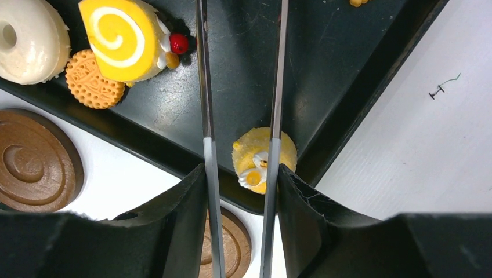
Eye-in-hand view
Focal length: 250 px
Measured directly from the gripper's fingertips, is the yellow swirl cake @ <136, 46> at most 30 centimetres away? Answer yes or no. Yes
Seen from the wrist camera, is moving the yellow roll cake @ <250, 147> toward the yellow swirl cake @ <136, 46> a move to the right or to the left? left
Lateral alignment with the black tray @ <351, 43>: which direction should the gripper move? right
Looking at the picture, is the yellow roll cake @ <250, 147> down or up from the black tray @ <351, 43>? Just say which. down
